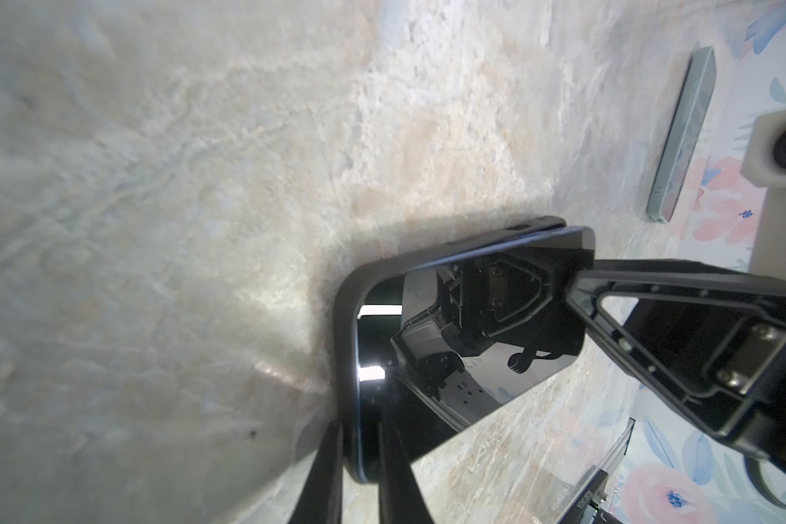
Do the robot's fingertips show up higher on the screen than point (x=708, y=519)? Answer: Yes.
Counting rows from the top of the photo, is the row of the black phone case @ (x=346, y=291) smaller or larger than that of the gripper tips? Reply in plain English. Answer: The row number is smaller for the black phone case @ (x=346, y=291).
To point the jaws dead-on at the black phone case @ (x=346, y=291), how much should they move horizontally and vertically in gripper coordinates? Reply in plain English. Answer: The in-plane displacement from the gripper axis to the black phone case @ (x=346, y=291) amounts to 3 millimeters left and 43 millimeters up.
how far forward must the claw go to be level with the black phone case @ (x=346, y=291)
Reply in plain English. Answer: The approach depth from the fingertips to the black phone case @ (x=346, y=291) is about 14 millimeters.
